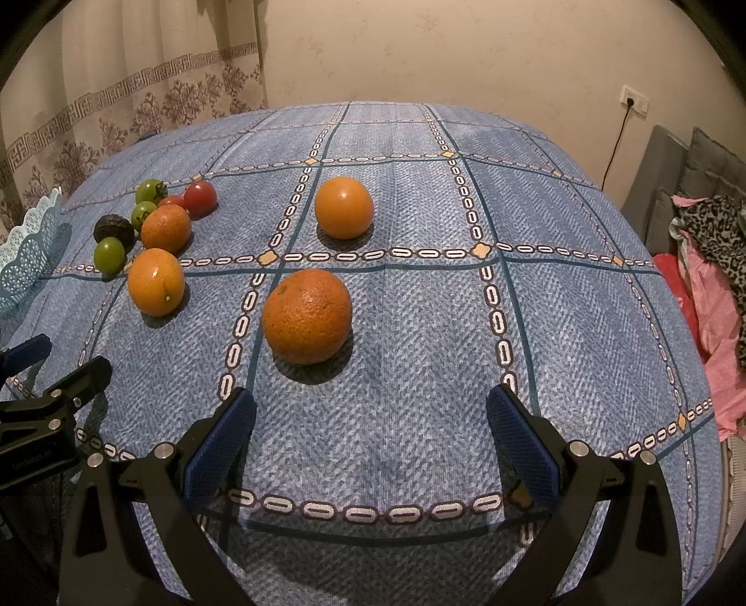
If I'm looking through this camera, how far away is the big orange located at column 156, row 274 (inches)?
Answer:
4.8 inches
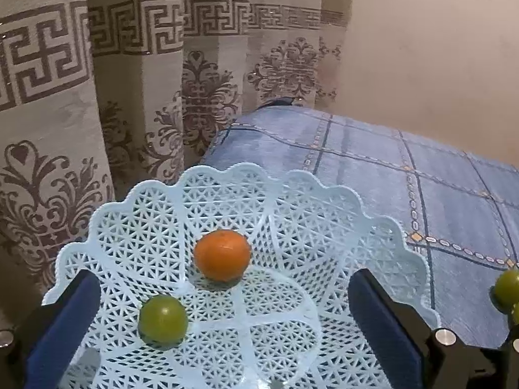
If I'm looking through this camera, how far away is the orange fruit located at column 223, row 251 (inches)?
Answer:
8.0 inches
